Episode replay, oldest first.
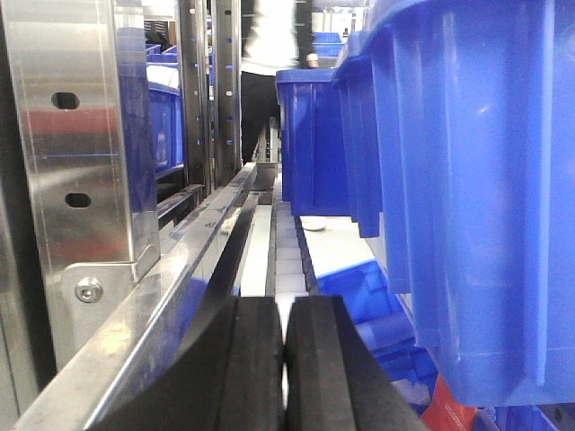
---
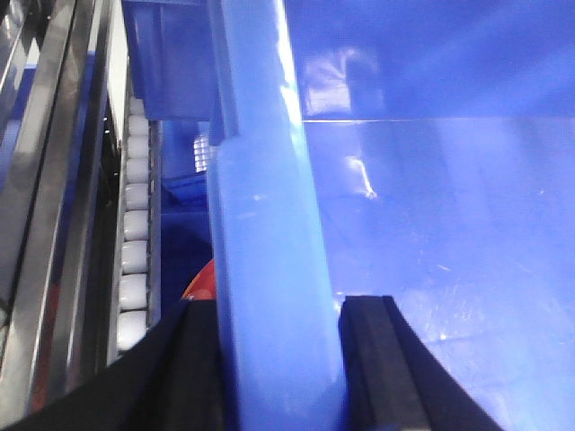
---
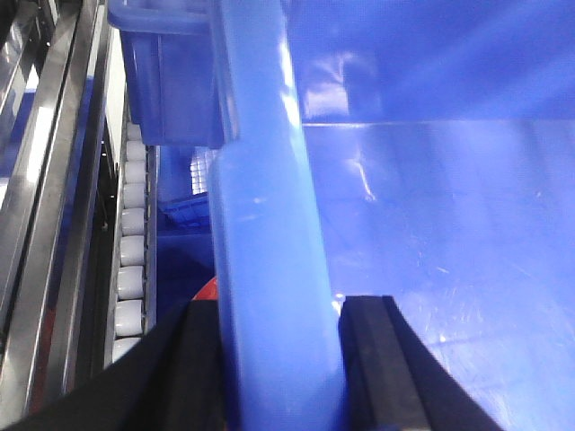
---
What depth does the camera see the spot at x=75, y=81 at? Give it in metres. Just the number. 0.567
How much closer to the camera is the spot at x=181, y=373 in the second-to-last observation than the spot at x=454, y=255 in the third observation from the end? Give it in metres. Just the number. 0.099
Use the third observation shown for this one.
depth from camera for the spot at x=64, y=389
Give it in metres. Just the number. 0.375
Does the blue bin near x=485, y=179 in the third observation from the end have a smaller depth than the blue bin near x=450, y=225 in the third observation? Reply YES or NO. YES
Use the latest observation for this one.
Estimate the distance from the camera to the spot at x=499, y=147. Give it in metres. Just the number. 0.331
